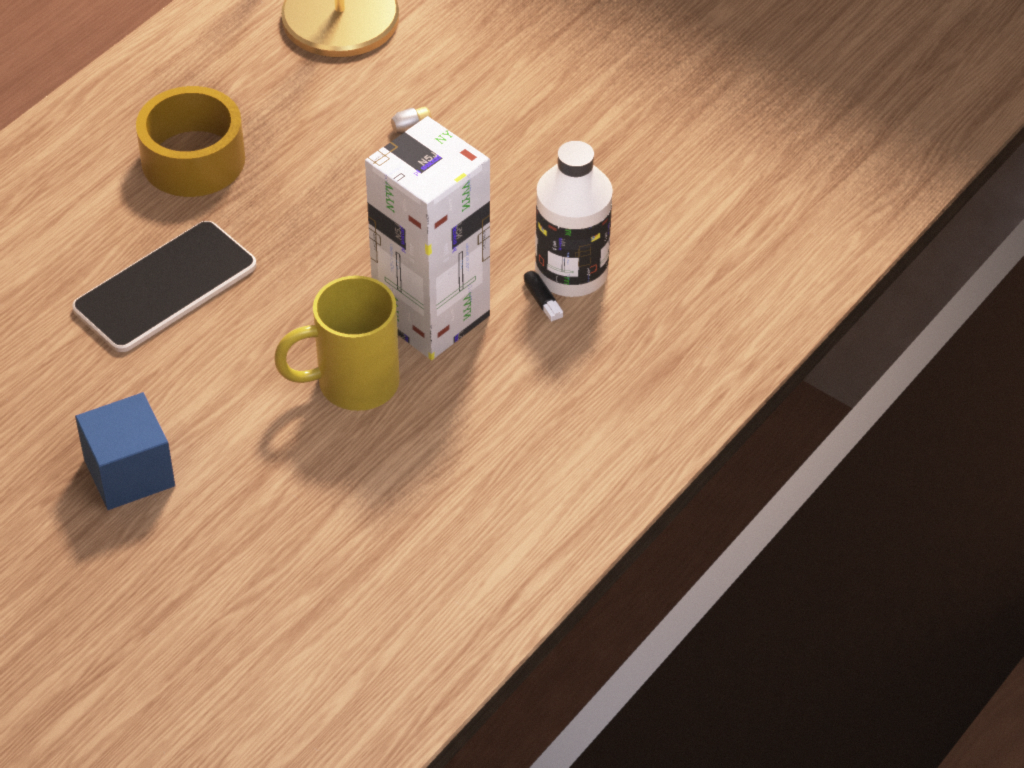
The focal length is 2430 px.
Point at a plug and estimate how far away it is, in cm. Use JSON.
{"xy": [542, 295], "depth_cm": 209.2}
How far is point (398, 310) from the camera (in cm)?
205.2
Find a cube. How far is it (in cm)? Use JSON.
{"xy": [125, 450], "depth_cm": 192.2}
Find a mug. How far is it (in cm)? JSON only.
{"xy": [350, 344], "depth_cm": 196.2}
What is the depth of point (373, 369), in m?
1.99
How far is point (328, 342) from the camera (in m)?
1.97
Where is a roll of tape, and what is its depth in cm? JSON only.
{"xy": [184, 118], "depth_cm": 222.6}
